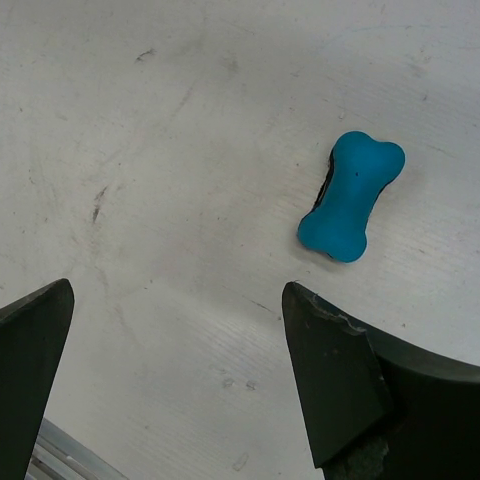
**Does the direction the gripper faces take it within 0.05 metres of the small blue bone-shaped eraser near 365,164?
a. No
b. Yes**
a

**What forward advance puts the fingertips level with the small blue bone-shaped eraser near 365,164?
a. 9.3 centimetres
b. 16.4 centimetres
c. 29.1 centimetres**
a

